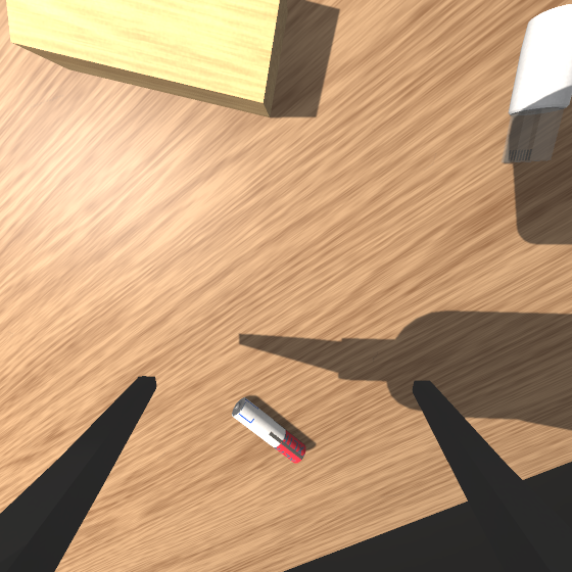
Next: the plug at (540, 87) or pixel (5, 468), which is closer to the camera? plug at (540, 87)
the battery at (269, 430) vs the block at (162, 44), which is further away battery
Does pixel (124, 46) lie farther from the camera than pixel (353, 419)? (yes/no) No.
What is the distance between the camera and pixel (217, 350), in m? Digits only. 0.138
